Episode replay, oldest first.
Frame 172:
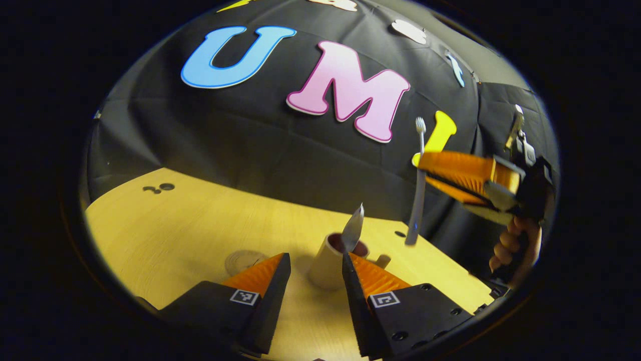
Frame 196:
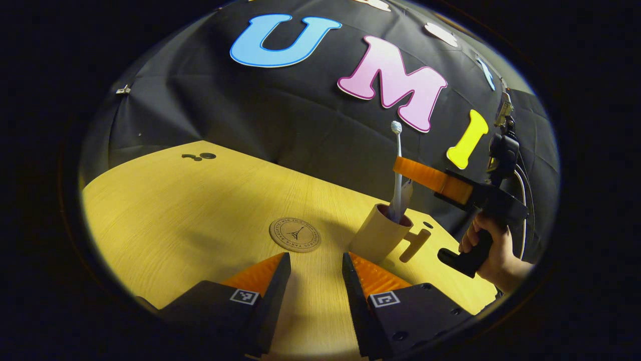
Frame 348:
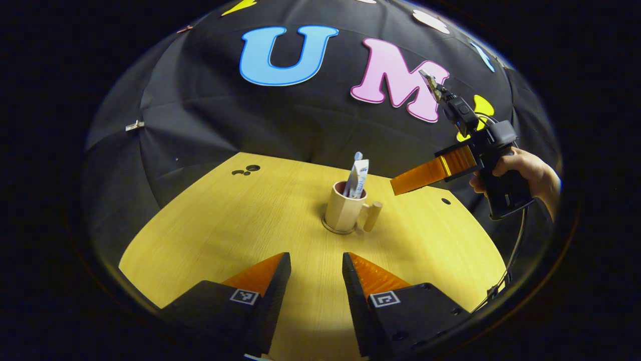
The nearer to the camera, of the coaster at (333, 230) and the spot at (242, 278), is the spot at (242, 278).
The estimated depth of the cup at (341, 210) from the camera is 13.2 inches.
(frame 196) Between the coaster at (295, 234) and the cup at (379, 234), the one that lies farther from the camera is the coaster.
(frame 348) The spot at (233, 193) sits 16.6 inches from the camera.
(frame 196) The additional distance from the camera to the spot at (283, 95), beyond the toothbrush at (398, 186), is 7.3 inches.
